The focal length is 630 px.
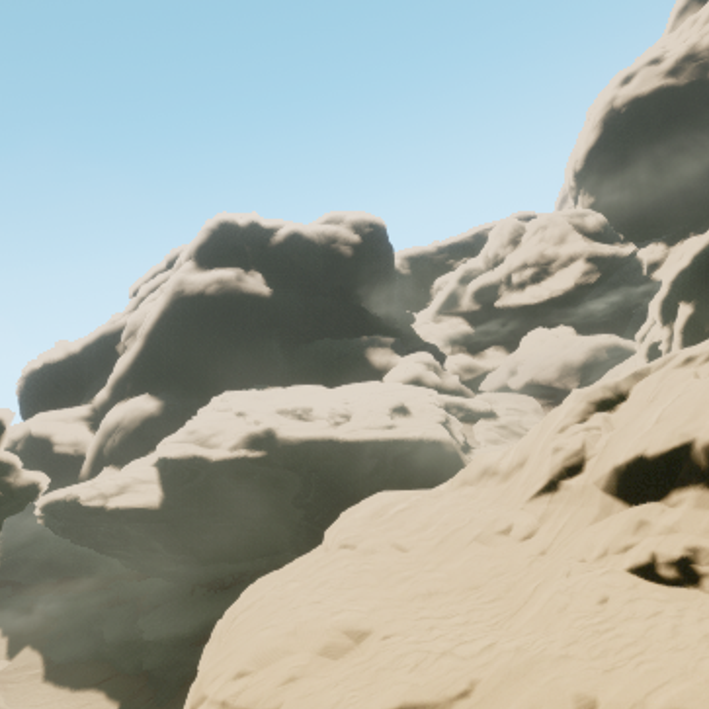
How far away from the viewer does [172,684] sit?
4463 centimetres

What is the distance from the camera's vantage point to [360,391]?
60462 mm

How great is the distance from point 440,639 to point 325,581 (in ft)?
16.1

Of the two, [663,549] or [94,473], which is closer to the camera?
[663,549]

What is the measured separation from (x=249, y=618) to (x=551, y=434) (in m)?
11.2

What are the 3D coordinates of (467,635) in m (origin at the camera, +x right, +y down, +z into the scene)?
(2.60, 6.52, 13.84)

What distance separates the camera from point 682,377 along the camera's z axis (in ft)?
64.2

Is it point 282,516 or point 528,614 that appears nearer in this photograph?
point 528,614

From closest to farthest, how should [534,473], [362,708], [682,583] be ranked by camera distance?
1. [362,708]
2. [682,583]
3. [534,473]

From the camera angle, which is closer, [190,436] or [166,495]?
[166,495]

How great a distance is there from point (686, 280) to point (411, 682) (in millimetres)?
42278

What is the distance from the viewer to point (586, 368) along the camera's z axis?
8070cm

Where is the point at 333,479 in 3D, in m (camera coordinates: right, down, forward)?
(-1.72, 9.82, 47.17)

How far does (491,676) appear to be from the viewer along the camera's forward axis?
38.7 feet

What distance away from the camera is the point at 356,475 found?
157ft

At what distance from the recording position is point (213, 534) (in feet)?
155

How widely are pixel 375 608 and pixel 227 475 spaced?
32804mm

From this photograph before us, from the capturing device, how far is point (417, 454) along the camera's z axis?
157ft

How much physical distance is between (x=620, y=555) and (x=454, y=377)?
60396 millimetres

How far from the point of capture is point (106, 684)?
1852 inches

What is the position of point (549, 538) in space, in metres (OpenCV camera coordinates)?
(5.44, 5.23, 17.31)

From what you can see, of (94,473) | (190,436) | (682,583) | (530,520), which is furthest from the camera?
(94,473)

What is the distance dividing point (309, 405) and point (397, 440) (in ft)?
30.9
